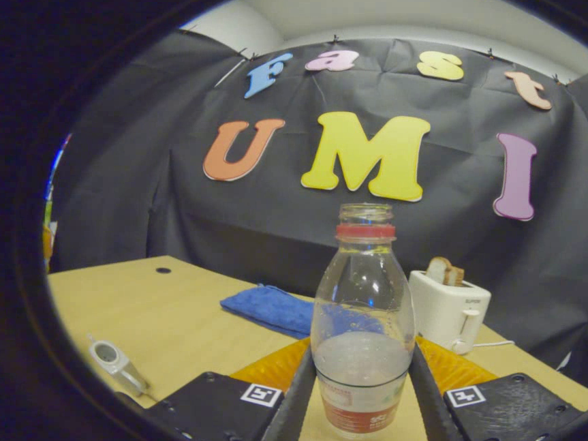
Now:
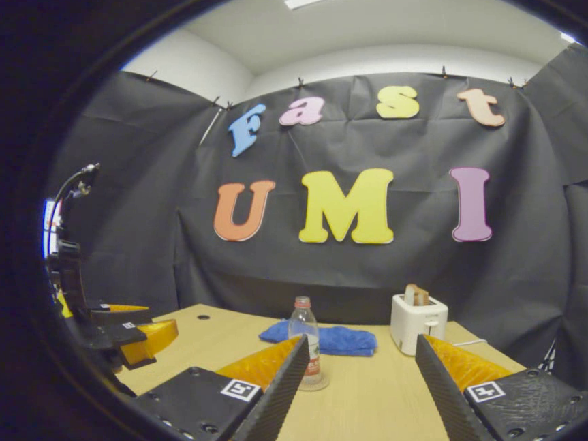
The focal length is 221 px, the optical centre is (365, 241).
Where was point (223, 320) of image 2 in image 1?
[185, 277]
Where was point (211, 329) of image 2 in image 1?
[167, 286]
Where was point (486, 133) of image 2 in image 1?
[533, 112]
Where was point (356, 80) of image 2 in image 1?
[397, 42]
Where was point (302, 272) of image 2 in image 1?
[297, 225]
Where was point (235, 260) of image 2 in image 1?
[218, 203]
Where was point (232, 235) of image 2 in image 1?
[221, 174]
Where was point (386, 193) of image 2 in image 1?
[420, 143]
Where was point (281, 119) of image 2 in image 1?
[307, 65]
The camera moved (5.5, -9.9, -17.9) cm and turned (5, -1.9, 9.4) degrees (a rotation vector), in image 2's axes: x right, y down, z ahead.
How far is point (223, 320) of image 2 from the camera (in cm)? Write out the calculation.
Match in image 1: (185, 277)
Lens distortion: too large to triangulate
Depth by eye: about 71.2 cm
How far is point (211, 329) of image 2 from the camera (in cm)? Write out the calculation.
Match in image 1: (167, 286)
Lens distortion: too large to triangulate
Depth by eye: about 59.4 cm
